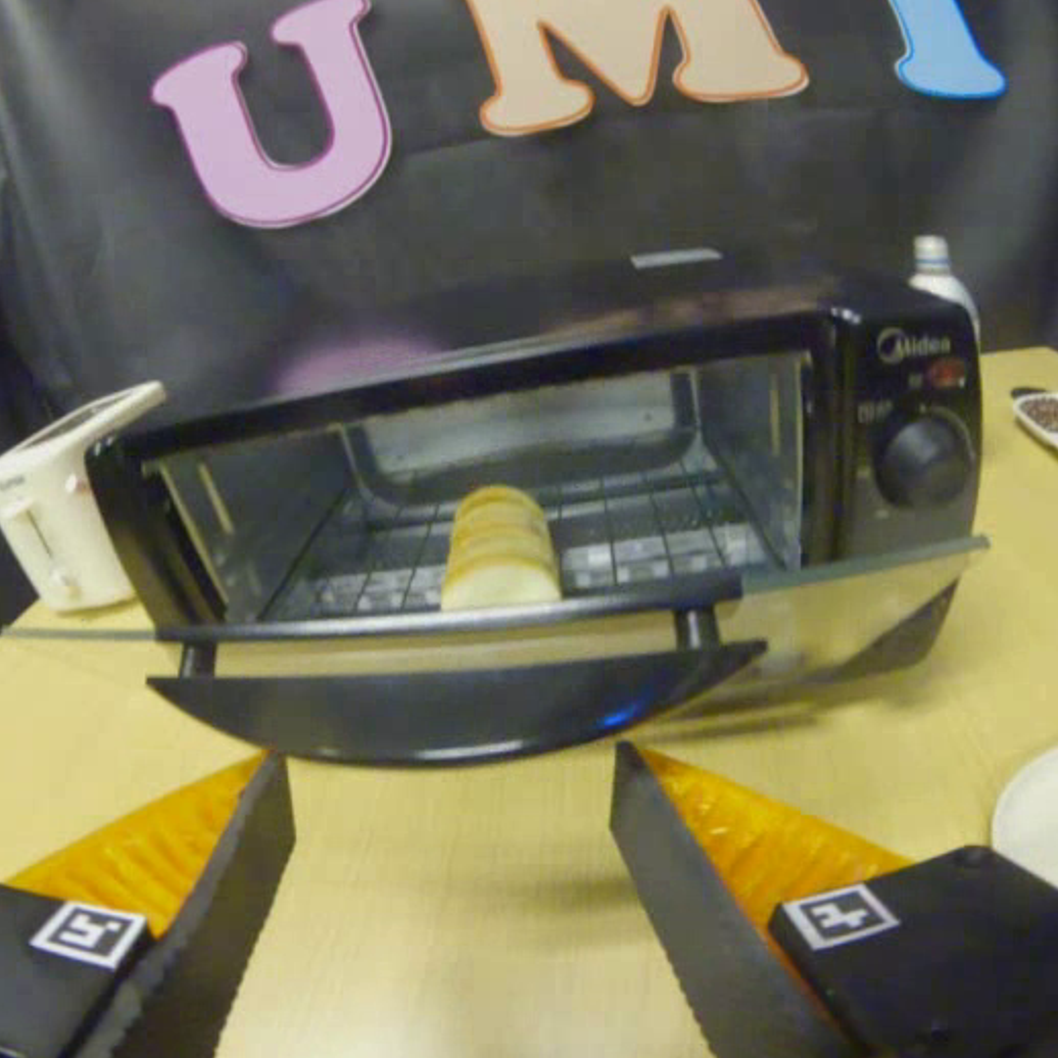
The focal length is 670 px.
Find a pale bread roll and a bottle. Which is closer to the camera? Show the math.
Pale bread roll: pixel (501, 548), depth ≈ 28.3 cm
Bottle: pixel (938, 272), depth ≈ 35.7 cm
Compare the depths: 28.3 < 35.7
Answer: pale bread roll
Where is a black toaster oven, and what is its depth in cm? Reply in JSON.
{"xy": [564, 472], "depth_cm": 45.7}
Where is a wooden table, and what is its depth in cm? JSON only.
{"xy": [442, 960], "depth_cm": 20.2}
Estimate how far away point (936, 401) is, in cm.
19.2
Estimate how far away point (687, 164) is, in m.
0.58
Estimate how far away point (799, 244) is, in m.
0.60
